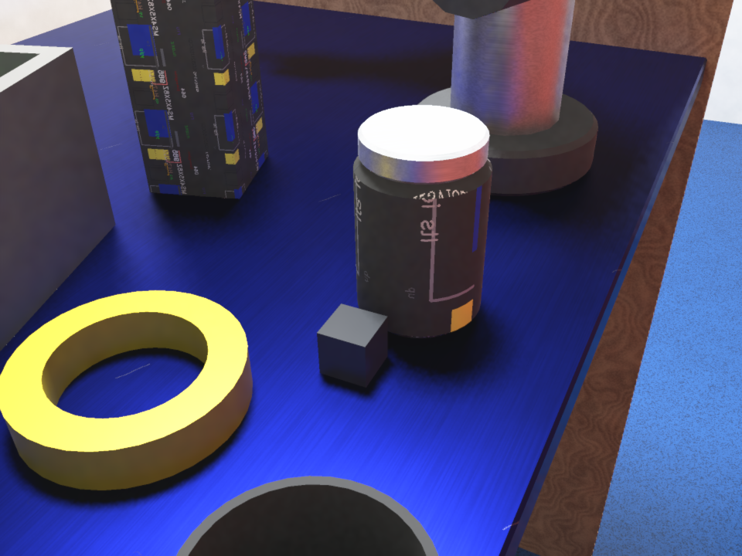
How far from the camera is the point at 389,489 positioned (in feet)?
1.037

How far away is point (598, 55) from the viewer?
77.6cm

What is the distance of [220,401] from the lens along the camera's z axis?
12.88 inches

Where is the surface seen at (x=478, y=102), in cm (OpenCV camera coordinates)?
(7.5, -12.4, 52.3)

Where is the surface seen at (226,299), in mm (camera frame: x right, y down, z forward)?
(-84, 12, 431)

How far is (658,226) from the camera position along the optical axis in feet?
2.907

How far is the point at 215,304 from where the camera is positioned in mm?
386

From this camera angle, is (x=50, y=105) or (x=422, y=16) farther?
(x=422, y=16)

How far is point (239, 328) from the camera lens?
0.369m

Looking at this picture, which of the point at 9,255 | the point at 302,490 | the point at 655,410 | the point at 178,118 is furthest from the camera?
the point at 655,410

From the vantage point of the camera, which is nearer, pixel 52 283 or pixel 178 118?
pixel 52 283

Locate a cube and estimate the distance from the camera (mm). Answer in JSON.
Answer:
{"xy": [352, 344], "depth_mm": 356}

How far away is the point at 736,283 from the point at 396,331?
1.840m

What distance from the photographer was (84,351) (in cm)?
37.7

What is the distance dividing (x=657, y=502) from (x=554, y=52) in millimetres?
1131

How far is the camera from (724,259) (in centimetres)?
205.7

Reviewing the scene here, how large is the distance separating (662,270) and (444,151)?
661 millimetres

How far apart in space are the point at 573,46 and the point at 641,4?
7.7 cm
